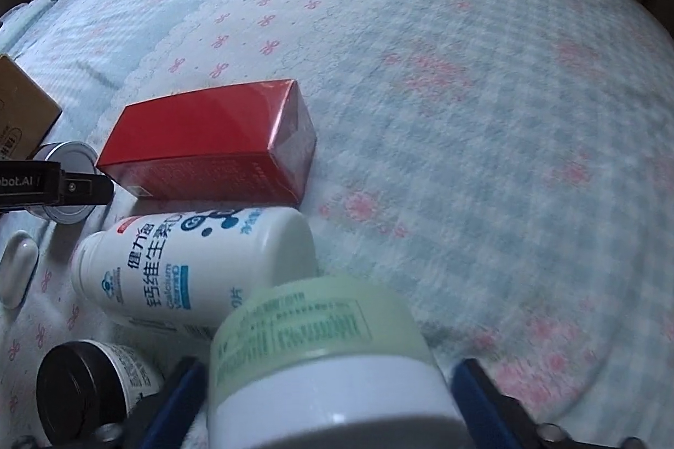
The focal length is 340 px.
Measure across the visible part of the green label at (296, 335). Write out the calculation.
Actual size ~ 5.3 cm
Endpoints: (211, 351), (411, 315)
Size in the image = sqrt((411 - 211)**2 + (351 - 315)**2) = 203 px
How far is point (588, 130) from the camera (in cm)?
12.9
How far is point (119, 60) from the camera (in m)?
0.221
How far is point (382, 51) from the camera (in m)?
0.164
